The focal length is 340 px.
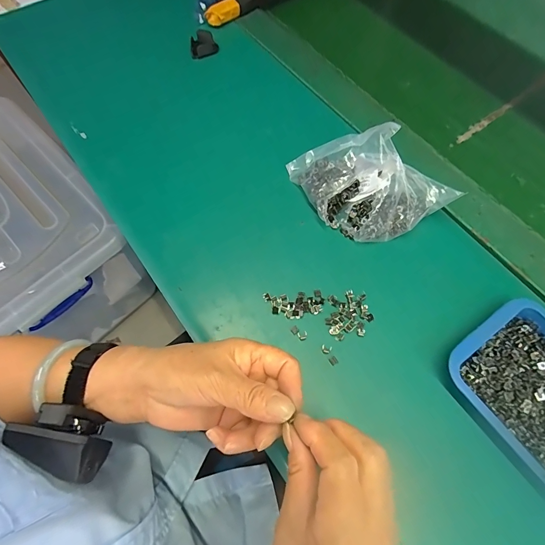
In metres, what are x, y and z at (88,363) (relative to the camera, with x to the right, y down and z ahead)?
(-0.141, 0.070, 0.260)

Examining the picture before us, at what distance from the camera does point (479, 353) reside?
310mm

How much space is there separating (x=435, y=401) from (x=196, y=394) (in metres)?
0.23

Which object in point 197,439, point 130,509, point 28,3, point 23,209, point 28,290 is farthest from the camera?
point 23,209

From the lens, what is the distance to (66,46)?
2.007 feet

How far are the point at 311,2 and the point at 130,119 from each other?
0.46m

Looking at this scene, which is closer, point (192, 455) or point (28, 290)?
point (192, 455)

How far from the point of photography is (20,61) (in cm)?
62.4

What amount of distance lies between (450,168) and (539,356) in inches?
9.07

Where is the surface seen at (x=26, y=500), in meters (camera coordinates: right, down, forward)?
(-0.149, 0.138, 0.206)

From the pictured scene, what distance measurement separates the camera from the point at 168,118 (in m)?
0.81

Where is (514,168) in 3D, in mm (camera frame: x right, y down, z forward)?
(294, -126, 412)

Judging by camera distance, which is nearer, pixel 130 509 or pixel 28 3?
pixel 130 509

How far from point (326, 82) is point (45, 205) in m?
0.70

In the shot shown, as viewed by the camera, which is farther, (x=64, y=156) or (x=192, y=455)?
(x=64, y=156)

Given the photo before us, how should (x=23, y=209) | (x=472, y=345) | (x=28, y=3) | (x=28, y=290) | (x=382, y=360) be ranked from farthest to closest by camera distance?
(x=23, y=209) > (x=28, y=290) > (x=28, y=3) > (x=382, y=360) > (x=472, y=345)

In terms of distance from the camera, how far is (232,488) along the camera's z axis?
0.41 m

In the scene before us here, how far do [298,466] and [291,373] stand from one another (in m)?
0.06

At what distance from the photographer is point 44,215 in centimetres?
78.9

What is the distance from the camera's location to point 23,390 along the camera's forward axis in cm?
26.5

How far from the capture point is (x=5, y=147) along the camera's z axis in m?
0.86

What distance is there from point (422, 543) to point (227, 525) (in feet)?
0.66

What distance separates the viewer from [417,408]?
0.32m
